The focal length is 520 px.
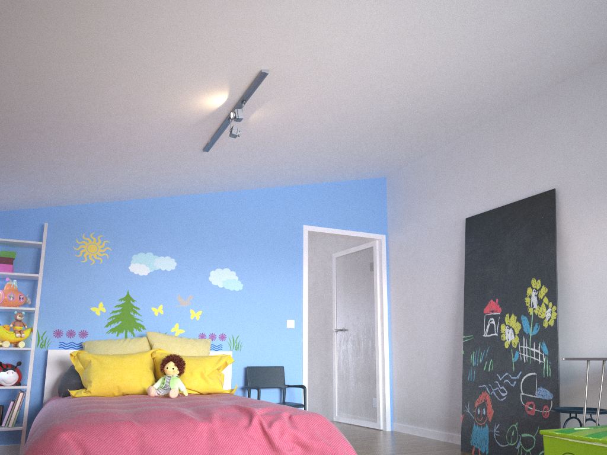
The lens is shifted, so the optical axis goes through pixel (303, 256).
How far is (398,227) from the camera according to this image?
5803 mm

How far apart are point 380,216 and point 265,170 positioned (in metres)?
1.75

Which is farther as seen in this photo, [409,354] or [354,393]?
[354,393]

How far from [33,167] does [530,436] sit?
3921mm

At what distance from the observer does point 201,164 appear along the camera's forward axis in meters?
4.19

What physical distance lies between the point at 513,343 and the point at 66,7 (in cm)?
363

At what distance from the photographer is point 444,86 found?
3.59 metres

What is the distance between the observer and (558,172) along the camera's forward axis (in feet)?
13.1

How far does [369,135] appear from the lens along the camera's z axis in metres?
4.34

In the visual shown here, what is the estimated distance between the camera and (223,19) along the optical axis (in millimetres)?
2250

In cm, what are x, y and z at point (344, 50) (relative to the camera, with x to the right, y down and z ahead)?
(22, -108, 276)

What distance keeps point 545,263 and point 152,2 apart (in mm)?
3209

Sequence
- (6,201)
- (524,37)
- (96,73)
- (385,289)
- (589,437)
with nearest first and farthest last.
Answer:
(589,437)
(96,73)
(524,37)
(6,201)
(385,289)

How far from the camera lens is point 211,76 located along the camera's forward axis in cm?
274

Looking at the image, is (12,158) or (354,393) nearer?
(12,158)

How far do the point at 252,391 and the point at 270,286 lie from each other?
1027 millimetres

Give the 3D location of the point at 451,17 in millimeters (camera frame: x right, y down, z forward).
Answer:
(748, -1204, 2644)

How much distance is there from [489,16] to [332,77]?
885 millimetres

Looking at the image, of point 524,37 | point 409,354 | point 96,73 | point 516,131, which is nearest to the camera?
point 96,73

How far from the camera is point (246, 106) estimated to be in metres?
3.23

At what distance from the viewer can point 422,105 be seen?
3.88 meters

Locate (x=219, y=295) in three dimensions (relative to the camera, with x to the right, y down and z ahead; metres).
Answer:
(-0.80, 0.38, 5.01)

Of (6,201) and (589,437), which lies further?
(6,201)
